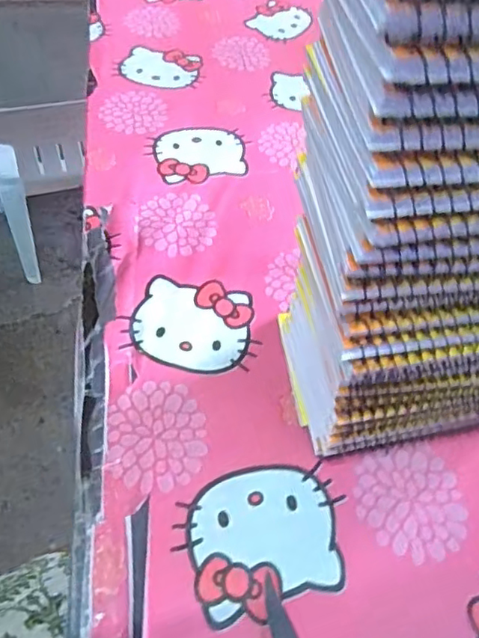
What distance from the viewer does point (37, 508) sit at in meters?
1.202

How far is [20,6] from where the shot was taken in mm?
1403

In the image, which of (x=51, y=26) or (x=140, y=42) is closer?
(x=140, y=42)

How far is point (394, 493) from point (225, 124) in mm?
354

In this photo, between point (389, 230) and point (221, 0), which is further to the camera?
point (221, 0)

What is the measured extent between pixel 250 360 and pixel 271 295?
57 mm

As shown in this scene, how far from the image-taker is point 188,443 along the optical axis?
34.1 cm

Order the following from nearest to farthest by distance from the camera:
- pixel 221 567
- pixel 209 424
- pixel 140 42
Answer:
pixel 221 567 < pixel 209 424 < pixel 140 42

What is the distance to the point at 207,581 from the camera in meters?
0.300

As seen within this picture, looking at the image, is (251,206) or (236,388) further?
(251,206)

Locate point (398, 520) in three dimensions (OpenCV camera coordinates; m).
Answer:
(0.088, 0.111, 0.320)

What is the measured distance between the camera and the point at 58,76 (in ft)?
4.861

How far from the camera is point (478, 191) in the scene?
0.176 meters

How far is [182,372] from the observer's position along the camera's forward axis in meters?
0.367

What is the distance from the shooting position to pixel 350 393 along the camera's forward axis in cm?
28.1

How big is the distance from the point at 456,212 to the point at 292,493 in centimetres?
20.1

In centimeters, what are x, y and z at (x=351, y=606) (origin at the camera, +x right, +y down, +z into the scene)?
(5.6, 14.3, 29.4)

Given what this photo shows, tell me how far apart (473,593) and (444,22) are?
28.1 cm

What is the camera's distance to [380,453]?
0.340 metres

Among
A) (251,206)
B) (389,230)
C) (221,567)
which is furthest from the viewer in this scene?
(251,206)

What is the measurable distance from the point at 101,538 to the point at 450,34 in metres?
0.281

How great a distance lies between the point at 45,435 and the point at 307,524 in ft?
3.496

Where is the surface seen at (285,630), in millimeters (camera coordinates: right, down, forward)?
(23, 150, 288)
